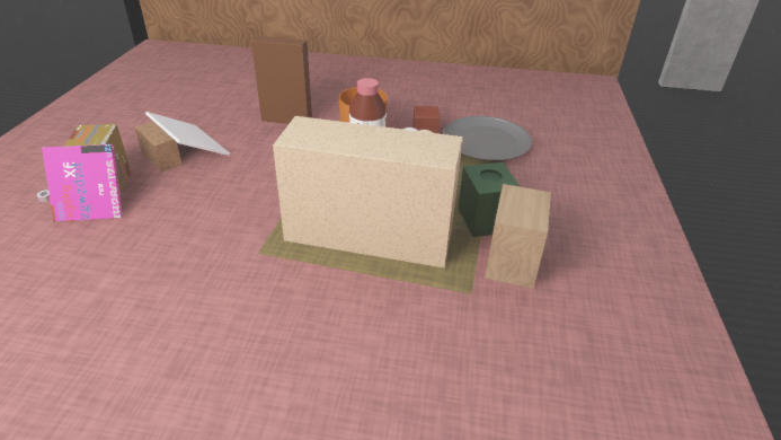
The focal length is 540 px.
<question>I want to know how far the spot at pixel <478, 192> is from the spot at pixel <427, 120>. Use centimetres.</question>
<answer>24.7</answer>
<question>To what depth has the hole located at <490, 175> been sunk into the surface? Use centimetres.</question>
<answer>0.4</answer>
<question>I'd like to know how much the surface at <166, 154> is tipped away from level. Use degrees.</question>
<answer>90</answer>
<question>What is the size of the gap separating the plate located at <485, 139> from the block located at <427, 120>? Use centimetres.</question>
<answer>0.7</answer>
